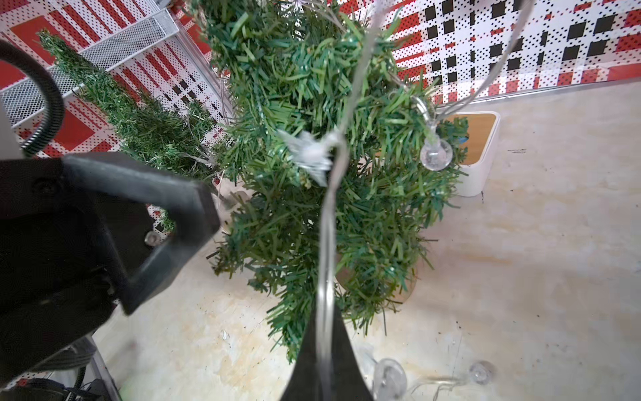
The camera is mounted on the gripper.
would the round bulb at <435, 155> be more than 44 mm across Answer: No
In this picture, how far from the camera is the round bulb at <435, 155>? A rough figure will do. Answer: It's roughly 127 mm from the lens.
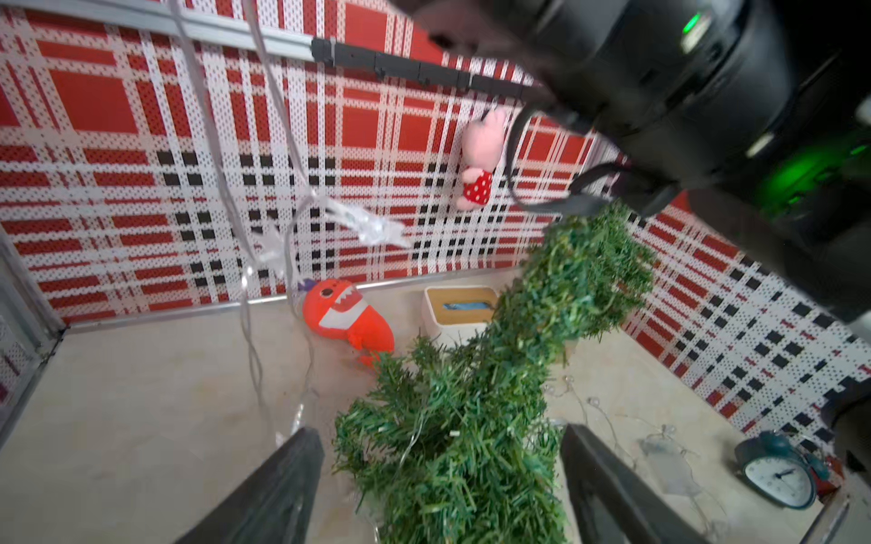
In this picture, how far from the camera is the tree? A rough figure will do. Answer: It's roughly 216 mm from the lens.
